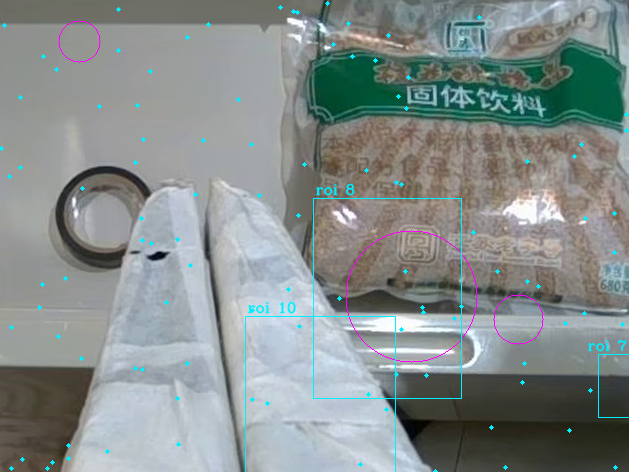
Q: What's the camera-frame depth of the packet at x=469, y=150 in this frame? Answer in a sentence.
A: From the lens, the packet at x=469, y=150 is about 0.539 meters away.
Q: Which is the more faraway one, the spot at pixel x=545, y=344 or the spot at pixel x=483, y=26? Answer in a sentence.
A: From the camera's viewpoint, the farther of the spot at pixel x=545, y=344 and the spot at pixel x=483, y=26 is the spot at pixel x=483, y=26.
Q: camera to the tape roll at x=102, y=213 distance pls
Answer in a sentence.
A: The depth at the tape roll at x=102, y=213 is 0.547 meters.
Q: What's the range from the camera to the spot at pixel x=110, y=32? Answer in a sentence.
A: The depth of the spot at pixel x=110, y=32 is 0.592 meters.
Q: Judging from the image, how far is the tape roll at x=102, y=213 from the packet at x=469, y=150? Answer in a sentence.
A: The actual distance between the tape roll at x=102, y=213 and the packet at x=469, y=150 is close to 0.233 meters.
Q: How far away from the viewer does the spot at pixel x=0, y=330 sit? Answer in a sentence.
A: The estimated depth of the spot at pixel x=0, y=330 from the camera is 0.308 meters.
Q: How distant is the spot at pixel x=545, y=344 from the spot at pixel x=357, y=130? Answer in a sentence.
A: A string stretched from the spot at pixel x=357, y=130 to the spot at pixel x=545, y=344 would measure 0.234 meters.
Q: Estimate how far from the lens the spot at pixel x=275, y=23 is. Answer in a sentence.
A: The spot at pixel x=275, y=23 appears at a camera distance of 0.616 meters.
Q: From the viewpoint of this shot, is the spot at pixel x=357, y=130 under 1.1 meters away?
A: yes
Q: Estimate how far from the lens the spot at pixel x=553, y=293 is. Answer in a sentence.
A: Along the camera's viewing axis, the spot at pixel x=553, y=293 is 0.518 meters out.
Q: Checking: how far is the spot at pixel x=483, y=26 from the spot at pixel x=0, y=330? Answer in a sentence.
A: The actual distance between the spot at pixel x=483, y=26 and the spot at pixel x=0, y=330 is close to 0.409 meters.
